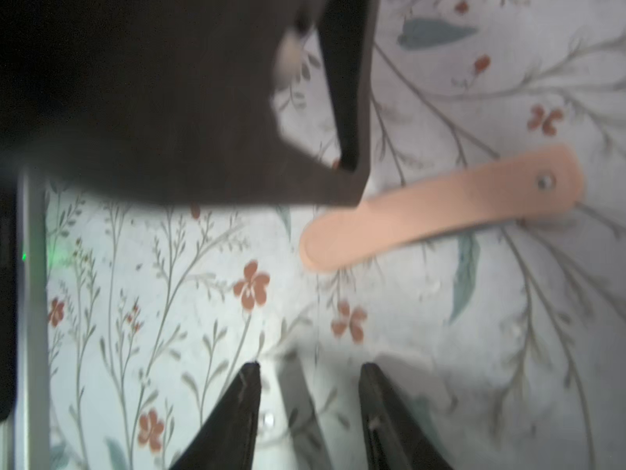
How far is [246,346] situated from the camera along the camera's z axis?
0.386 ft

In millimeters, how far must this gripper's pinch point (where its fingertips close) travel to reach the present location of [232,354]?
42

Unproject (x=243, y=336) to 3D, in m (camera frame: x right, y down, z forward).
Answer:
(-0.031, 0.043, 0.119)

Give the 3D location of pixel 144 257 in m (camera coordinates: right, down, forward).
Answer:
(-0.093, 0.012, 0.144)

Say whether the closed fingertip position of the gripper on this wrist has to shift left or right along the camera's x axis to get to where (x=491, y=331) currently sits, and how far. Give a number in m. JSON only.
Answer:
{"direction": "right", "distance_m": 0.064}

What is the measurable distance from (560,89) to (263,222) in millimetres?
132

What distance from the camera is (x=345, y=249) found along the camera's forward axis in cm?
11.2

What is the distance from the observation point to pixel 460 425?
3.58 inches

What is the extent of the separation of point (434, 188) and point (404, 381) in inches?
2.70

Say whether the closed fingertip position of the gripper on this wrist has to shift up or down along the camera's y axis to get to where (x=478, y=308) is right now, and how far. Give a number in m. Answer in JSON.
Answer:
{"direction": "up", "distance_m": 0.024}

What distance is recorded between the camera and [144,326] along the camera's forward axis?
0.135 m

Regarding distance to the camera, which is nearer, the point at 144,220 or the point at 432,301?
the point at 432,301

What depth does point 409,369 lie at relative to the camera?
9.8 centimetres

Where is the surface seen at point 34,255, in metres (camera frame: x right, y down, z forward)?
(-0.182, 0.013, 0.168)

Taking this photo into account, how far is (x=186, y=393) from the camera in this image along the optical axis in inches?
4.78

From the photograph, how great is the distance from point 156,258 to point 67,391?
0.270 feet

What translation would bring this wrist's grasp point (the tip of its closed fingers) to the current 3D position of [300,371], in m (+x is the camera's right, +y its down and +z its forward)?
(-0.004, 0.003, 0.013)

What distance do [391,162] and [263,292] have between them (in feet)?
0.258

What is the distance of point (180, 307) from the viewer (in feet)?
0.431

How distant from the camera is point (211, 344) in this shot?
0.402ft

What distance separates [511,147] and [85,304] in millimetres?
225

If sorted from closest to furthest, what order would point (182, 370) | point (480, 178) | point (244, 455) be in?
point (244, 455)
point (480, 178)
point (182, 370)

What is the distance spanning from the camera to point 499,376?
0.091 meters

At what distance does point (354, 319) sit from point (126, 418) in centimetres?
12.1

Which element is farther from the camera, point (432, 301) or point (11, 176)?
point (11, 176)

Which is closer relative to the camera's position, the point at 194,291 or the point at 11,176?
the point at 194,291

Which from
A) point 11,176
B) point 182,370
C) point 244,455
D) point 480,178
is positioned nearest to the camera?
point 244,455
